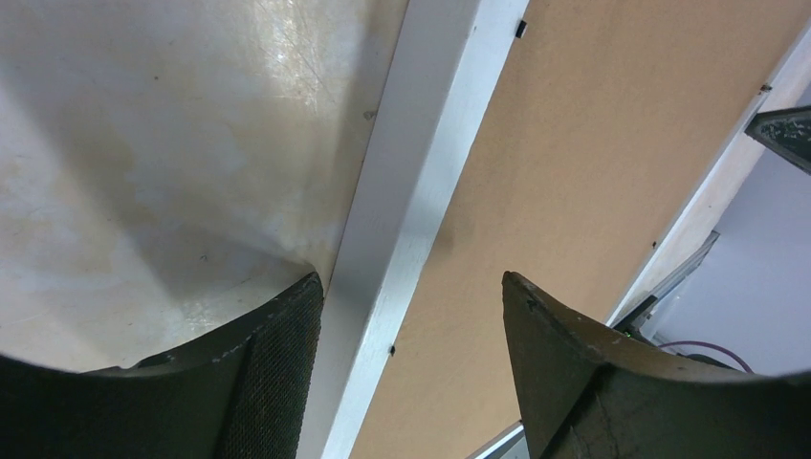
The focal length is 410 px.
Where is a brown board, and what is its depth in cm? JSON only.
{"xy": [634, 74], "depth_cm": 19.9}
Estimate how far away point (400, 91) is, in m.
0.12
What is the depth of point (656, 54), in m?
0.21
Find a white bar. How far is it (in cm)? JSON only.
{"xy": [457, 33], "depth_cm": 10.4}
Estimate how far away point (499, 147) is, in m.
0.15
